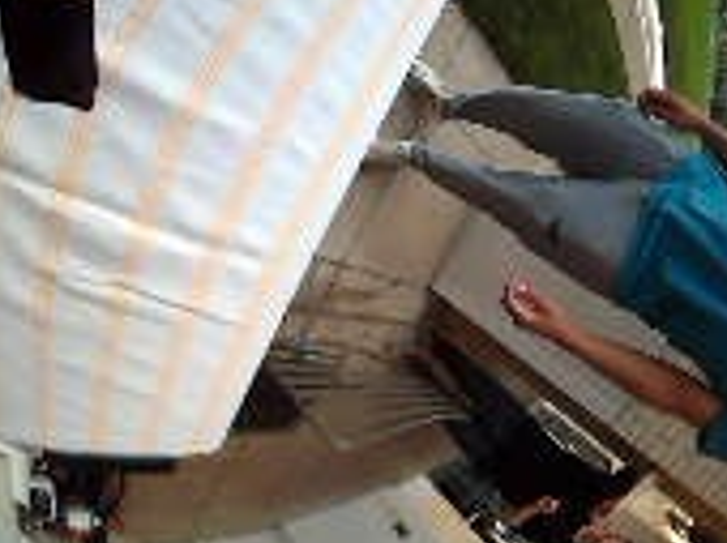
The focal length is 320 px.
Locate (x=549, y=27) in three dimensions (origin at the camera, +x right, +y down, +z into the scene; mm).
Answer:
(1056, -1302, 1291)

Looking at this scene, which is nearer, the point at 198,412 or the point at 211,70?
the point at 211,70

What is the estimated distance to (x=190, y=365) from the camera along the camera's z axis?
0.998 ft

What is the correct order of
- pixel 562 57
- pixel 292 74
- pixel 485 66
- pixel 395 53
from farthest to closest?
1. pixel 562 57
2. pixel 485 66
3. pixel 395 53
4. pixel 292 74

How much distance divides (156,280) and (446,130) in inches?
52.43

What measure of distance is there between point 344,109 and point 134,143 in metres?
0.174

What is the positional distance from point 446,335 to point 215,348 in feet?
6.328

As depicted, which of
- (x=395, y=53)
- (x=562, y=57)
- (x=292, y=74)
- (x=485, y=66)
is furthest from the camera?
(x=562, y=57)

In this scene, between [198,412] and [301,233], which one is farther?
[198,412]

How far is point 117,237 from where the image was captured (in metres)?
0.207

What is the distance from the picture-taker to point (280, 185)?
0.871ft

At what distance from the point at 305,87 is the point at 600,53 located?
281.0 cm

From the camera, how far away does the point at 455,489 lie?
14.072ft

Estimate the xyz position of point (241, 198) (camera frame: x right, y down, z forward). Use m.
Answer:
(-0.102, -0.058, 0.251)

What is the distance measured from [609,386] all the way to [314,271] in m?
1.314

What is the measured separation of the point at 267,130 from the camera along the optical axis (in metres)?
0.233

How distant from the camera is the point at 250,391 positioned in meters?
0.799

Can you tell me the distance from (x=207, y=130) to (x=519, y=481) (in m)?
1.740

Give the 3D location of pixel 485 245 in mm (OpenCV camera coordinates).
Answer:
(645, -121, 1641)

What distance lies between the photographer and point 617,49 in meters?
1.864

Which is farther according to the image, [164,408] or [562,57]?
[562,57]

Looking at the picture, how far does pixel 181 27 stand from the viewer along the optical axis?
0.519 ft

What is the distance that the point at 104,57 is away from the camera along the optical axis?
0.141m
